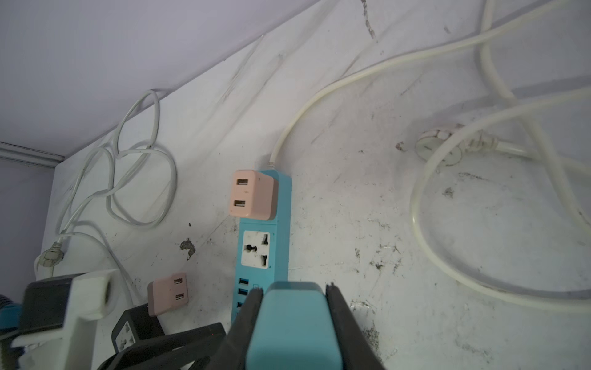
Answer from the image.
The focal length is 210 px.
### How wide must the gripper open to fit around the plug at (255, 188) (inches)?
1.8

